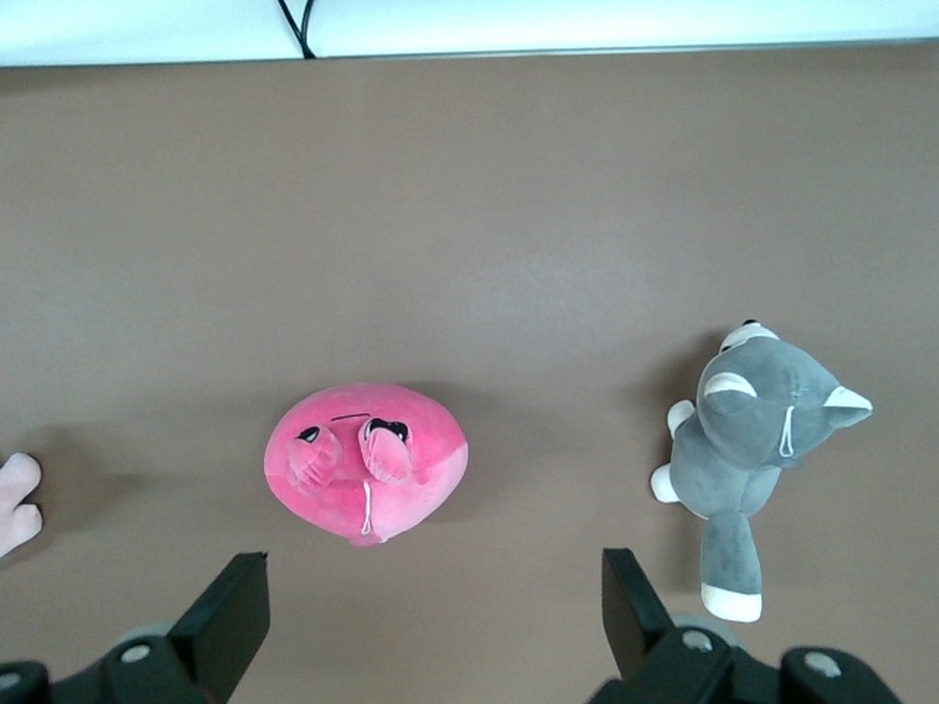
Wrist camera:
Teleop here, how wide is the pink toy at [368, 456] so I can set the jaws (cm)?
16.2 centimetres
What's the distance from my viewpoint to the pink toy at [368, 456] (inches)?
17.5 inches
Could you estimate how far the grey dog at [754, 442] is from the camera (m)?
0.483 metres
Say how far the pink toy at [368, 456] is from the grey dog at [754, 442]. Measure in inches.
12.8 inches
